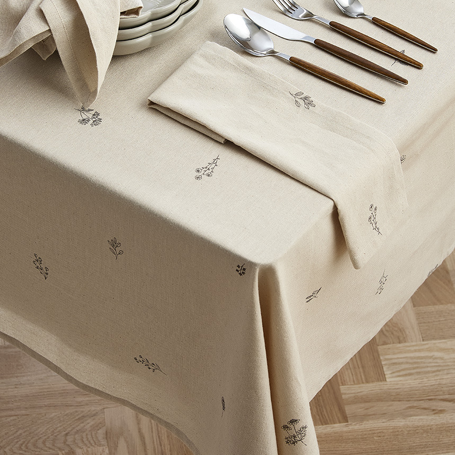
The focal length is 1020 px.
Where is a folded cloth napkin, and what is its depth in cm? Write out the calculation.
Pixel: (293, 139)
Edge pixels: (182, 65), (402, 212)
Size in the image = sqrt((402 - 182)^2 + (212 - 65)^2) = 265 px
True size: about 25.3 cm
Depth = focal length * true size / size in the image = 1020 * 25.3 / 265 = 97.4 cm
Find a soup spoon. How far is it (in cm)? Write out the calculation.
Pixel: (267, 48)
Edge pixels: (223, 22), (381, 103)
Size in the image = sqrt((381 - 223)^2 + (103 - 22)^2) = 178 px
True size: about 18.3 cm
Depth = focal length * true size / size in the image = 1020 * 18.3 / 178 = 104.9 cm
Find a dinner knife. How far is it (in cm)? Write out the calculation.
Pixel: (320, 44)
Edge pixels: (242, 10), (407, 82)
Size in the image = sqrt((407 - 242)^2 + (82 - 10)^2) = 180 px
True size: about 18.7 cm
Depth = focal length * true size / size in the image = 1020 * 18.7 / 180 = 106.0 cm
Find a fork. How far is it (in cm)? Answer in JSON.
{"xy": [345, 30], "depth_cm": 107.0}
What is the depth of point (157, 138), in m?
0.974
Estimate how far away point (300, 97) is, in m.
1.006
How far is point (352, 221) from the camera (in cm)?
95.5
